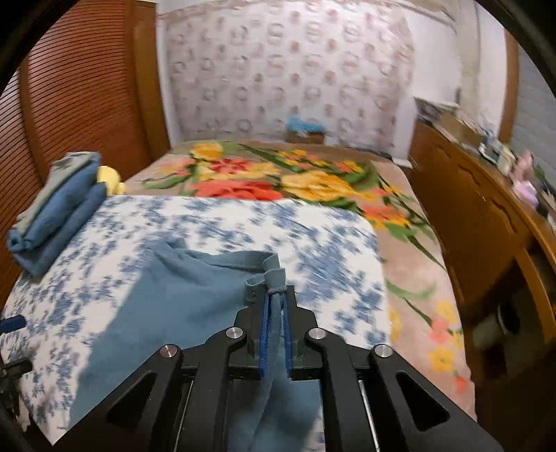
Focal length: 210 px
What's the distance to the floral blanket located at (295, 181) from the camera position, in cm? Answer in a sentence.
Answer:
The floral blanket located at (295, 181) appears at a camera distance of 92.6 centimeters.
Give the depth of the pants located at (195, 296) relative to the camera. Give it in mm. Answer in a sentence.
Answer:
The distance from the camera to the pants located at (195, 296) is 201 millimeters.
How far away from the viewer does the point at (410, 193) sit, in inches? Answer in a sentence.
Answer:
In this image, the depth of the point at (410, 193) is roughly 36.4 inches.
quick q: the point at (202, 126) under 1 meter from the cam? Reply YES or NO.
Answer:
NO
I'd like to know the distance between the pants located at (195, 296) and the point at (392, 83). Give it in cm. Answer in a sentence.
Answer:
The segment joining the pants located at (195, 296) and the point at (392, 83) has a length of 210.3 centimeters.
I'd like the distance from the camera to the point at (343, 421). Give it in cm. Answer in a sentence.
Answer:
The distance between the lens and the point at (343, 421) is 4.0 centimeters.
